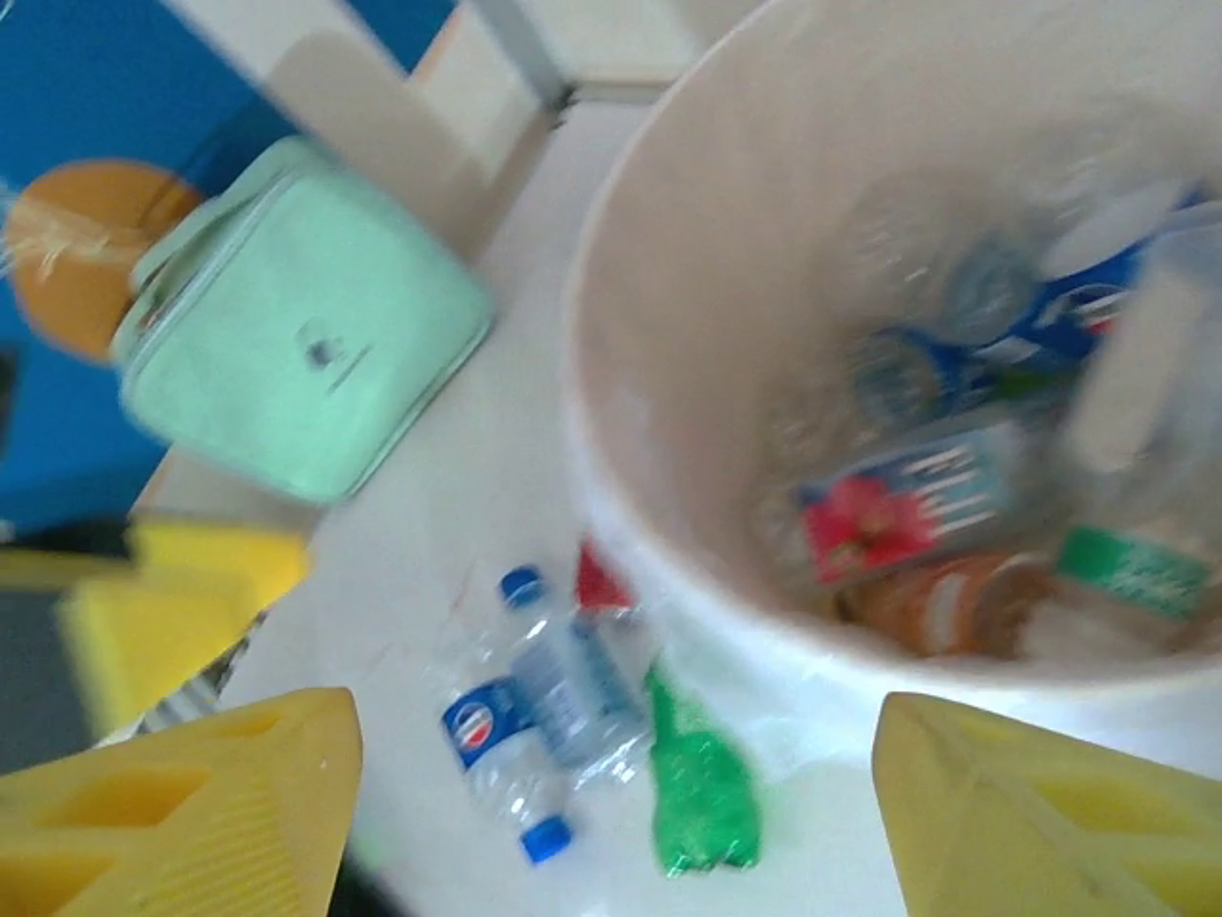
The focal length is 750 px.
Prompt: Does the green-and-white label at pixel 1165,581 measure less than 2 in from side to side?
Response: Yes.

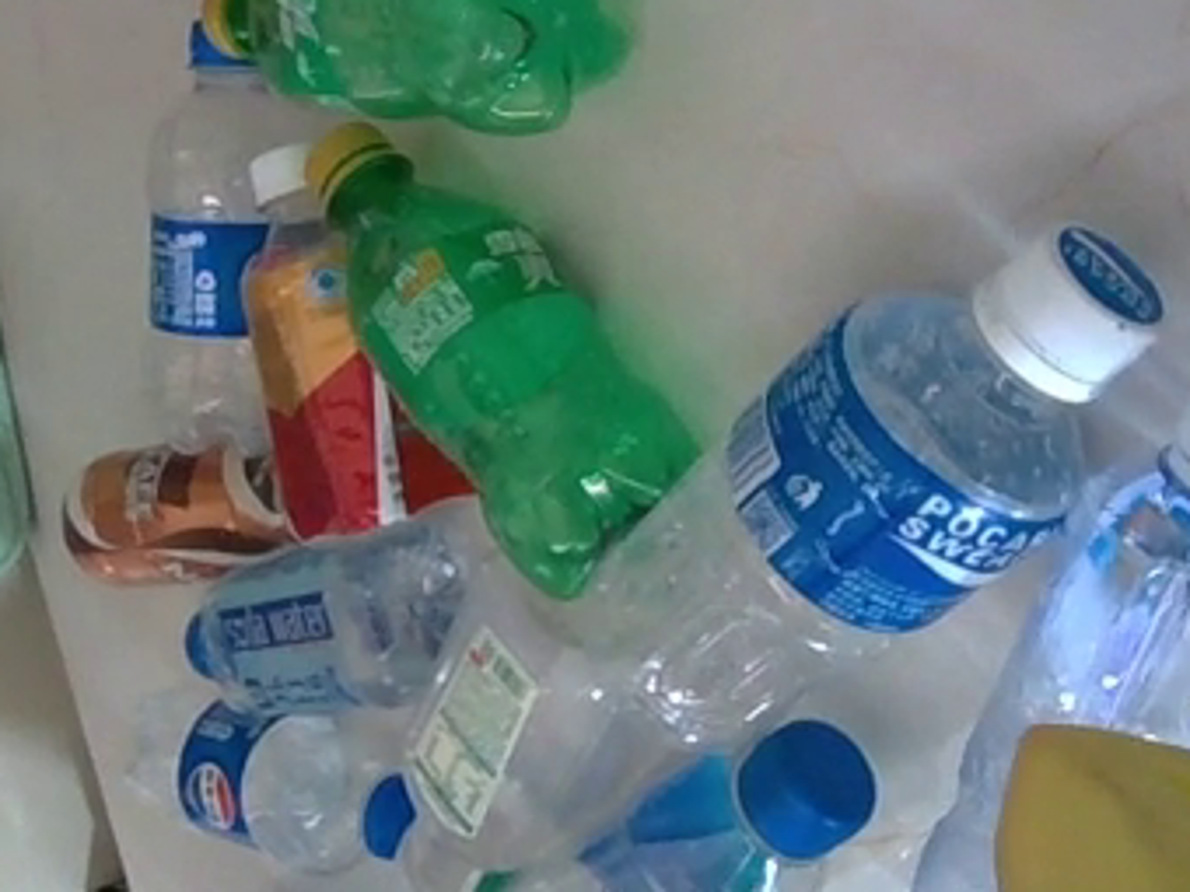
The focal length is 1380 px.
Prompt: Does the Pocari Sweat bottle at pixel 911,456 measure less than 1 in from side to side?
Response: No.

